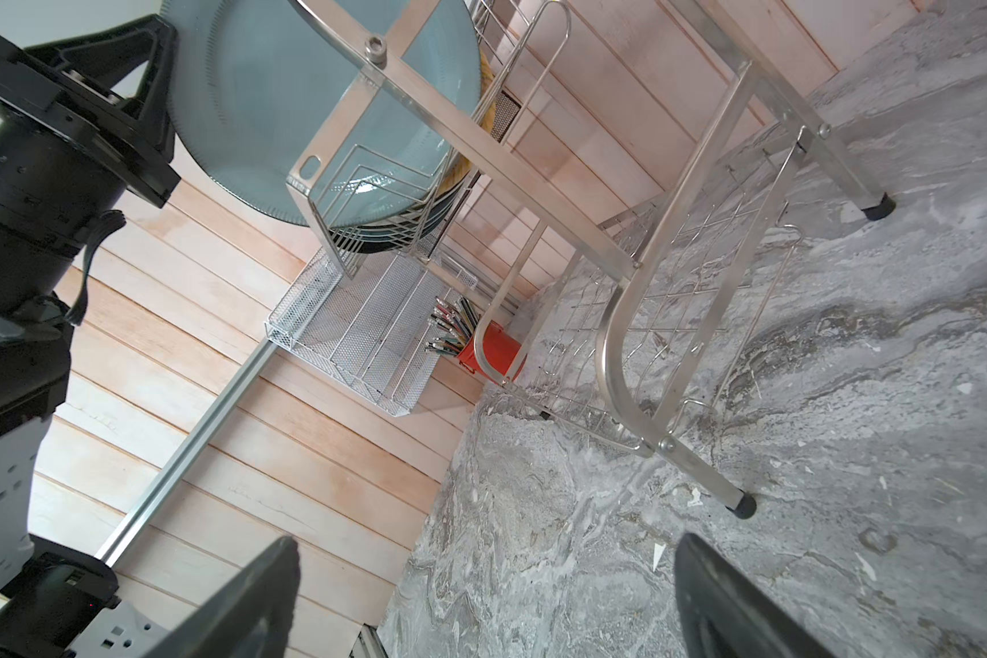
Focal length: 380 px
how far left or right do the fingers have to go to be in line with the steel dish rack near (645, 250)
10.0 cm right

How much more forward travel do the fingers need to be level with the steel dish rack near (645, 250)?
approx. 16.7 cm

